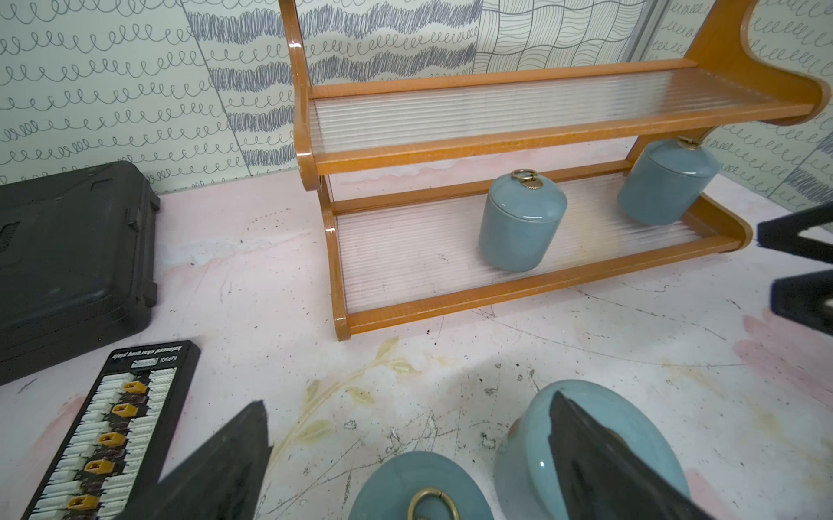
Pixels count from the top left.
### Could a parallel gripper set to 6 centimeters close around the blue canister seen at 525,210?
no

